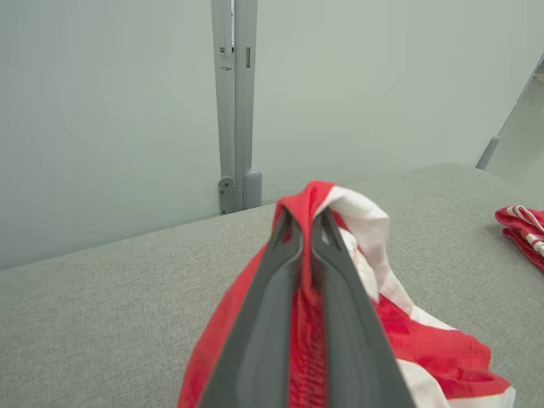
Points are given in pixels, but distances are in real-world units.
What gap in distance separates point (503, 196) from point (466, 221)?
0.141 metres

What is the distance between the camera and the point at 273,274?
0.245ft

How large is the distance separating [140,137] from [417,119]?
28.37 inches

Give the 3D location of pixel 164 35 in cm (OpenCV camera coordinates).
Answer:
(-16.3, -25.7, 42.6)

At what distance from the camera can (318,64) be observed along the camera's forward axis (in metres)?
0.563

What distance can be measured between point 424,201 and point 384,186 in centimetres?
6.4

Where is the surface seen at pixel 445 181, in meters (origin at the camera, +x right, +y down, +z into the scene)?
(0.299, -0.038, 0.461)

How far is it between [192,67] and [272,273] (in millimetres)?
485

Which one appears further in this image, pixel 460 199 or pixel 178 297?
pixel 460 199

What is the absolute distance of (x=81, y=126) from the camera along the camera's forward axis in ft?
1.504

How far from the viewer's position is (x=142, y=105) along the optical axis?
47.5 cm

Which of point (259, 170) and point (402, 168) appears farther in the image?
point (402, 168)

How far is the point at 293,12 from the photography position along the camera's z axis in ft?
1.582

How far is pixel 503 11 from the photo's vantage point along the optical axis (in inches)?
26.04

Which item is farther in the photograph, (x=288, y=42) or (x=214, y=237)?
(x=288, y=42)

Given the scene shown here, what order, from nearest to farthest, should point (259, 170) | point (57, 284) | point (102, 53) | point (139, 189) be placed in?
1. point (57, 284)
2. point (102, 53)
3. point (139, 189)
4. point (259, 170)

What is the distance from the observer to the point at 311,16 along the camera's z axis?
0.497 metres

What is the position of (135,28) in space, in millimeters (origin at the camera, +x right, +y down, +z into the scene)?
(-198, -255, 407)

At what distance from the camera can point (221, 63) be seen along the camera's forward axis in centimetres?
48.6

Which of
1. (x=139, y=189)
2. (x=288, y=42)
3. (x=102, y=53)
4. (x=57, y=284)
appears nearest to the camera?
(x=57, y=284)

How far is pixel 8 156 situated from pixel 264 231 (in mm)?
420

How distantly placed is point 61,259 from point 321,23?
548 millimetres

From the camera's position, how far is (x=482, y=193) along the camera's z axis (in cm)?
43.7
